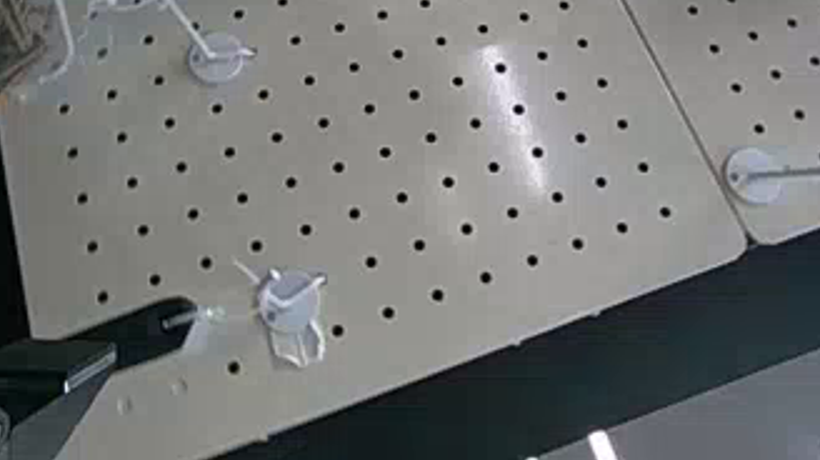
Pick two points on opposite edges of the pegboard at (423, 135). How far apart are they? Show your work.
Real size ≈ 39.3 cm
Opposite edges: (26, 285), (644, 52)
Size in the image = √((644 − 26)² + (285 − 52)²) = 660 px
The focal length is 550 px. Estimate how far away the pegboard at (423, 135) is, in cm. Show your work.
Depth = focal length × real size / size in the image = 550 × 39.3 / 660 = 32.8 cm
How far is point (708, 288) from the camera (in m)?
0.341
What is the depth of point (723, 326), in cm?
33.6
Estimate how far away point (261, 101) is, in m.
0.329
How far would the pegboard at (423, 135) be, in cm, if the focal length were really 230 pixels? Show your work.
Depth = focal length × real size / size in the image = 230 × 39.3 / 660 = 13.7 cm
